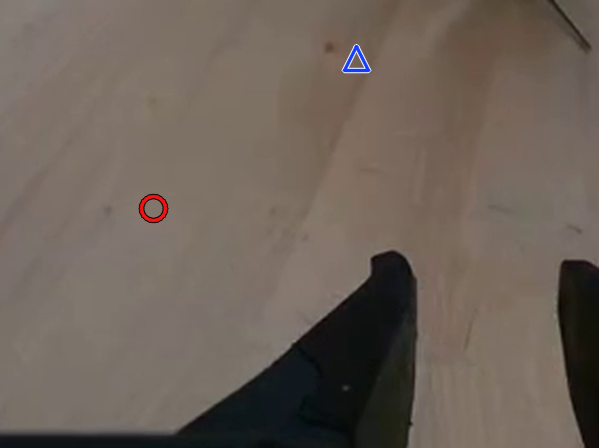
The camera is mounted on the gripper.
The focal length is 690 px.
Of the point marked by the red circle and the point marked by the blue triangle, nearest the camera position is the point marked by the red circle.
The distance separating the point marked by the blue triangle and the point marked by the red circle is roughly 0.095 meters.
